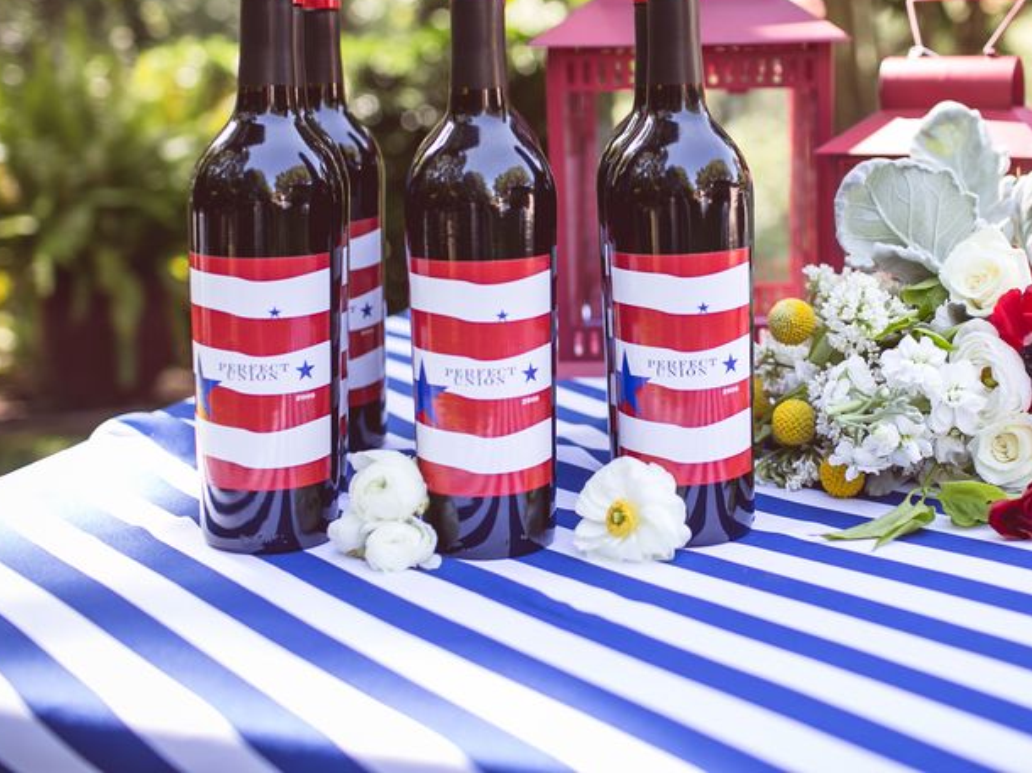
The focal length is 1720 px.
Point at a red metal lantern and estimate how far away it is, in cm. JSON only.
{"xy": [736, 58], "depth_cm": 117.1}
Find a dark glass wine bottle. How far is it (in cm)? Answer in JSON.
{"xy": [483, 295], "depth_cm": 84.8}
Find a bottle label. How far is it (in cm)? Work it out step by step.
Pixel: (483, 374)
Endpoints: (481, 263), (486, 496)
Span in pixels = √((486 − 481)² + (496 − 263)²) = 233 px
Physical span ≈ 11.6 cm
Depth = focal length × physical span / span in pixels = 1720 × 11.6 / 233 = 85.6 cm
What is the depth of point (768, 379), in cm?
101.3
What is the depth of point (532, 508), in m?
0.875
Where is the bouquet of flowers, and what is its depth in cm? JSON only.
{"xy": [958, 350], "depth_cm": 94.7}
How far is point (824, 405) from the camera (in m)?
0.948
